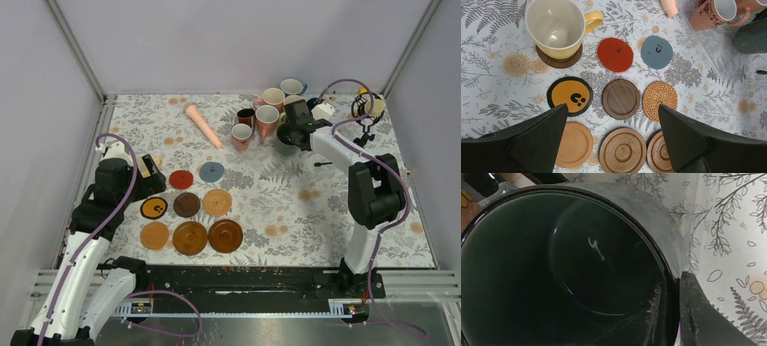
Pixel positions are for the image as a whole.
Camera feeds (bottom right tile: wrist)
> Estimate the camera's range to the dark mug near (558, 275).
200 mm.
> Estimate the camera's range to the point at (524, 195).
145 mm.
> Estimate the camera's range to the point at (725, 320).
92 mm.
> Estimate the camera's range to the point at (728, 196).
217 mm.
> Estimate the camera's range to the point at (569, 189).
142 mm.
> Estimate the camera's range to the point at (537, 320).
182 mm.
